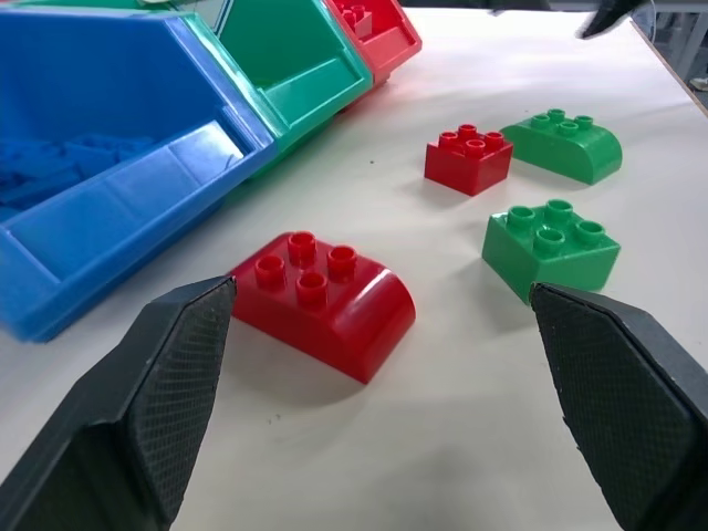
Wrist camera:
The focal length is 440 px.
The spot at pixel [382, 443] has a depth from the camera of 109 millimetres.
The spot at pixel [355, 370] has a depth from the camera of 122 millimetres.
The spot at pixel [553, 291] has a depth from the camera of 91 millimetres.
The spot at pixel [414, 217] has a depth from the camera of 198 millimetres.
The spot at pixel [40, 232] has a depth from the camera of 116 millimetres.
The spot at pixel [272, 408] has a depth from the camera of 117 millimetres.
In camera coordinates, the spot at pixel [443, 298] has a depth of 153 millimetres.
